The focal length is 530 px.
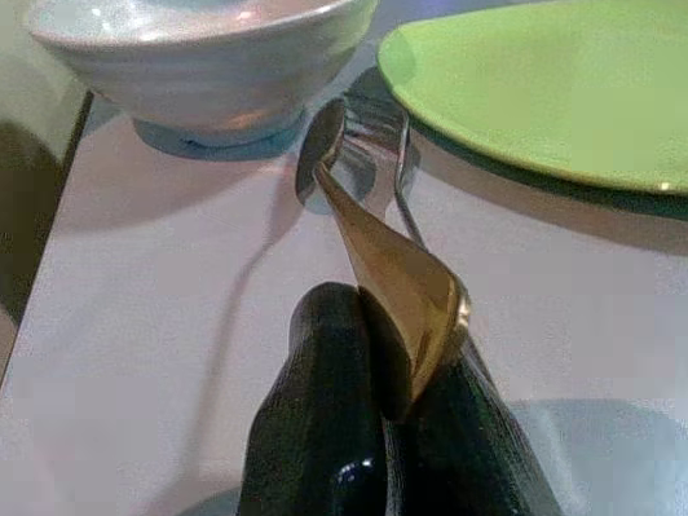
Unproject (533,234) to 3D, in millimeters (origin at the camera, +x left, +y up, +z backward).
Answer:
(-56, 7, -157)

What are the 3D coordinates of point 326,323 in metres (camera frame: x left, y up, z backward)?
(0.003, -0.010, -0.081)

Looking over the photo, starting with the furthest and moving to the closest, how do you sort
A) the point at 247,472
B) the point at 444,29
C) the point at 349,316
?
the point at 444,29, the point at 349,316, the point at 247,472

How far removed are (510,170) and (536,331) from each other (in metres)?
0.07

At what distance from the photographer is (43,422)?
11.9 cm

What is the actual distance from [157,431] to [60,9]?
0.19 meters

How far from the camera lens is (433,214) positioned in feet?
0.55

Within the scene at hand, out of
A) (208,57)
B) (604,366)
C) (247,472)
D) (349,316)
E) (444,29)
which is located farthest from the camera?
(444,29)

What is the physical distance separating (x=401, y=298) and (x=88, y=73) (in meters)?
0.15

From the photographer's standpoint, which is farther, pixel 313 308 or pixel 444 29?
pixel 444 29

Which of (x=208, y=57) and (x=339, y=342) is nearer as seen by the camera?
(x=339, y=342)

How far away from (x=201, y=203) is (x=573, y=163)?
125 mm

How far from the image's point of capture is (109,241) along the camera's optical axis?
0.17 m

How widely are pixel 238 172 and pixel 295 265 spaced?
60mm

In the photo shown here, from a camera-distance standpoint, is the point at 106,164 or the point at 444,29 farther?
the point at 444,29

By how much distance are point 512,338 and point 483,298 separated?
1.6cm

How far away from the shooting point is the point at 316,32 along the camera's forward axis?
182 mm

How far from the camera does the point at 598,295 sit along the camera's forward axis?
13.7 cm

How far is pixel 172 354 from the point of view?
131 mm

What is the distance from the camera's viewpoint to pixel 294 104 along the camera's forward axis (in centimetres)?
21.2

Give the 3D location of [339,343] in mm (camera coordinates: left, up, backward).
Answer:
(1, -12, -75)

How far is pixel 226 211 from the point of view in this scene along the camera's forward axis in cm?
17.7

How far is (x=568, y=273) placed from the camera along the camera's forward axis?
14.4cm
